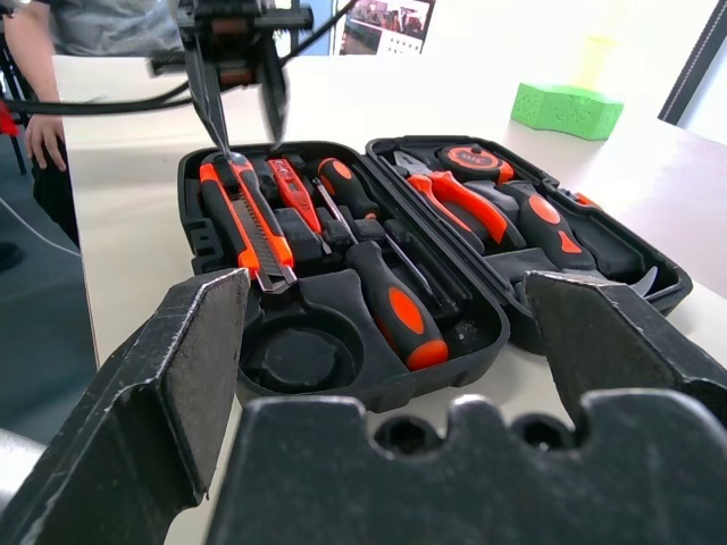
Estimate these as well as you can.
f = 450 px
The slim orange tester screwdriver at [293, 193] is at a depth of 12.3 inches.
Looking through the camera, the surface at [594, 82] is about 24.1 inches away.
The extra depth of the surface at [200, 220] over the surface at [409, 497] is 8.8 inches.
Comparing the surface at [483, 291] and the surface at [210, 172], the more distant object is the surface at [210, 172].
The range from the camera to the surface at [523, 372] is 9.0 inches.
By my estimate, the surface at [306, 278] is 9.6 inches from the camera.
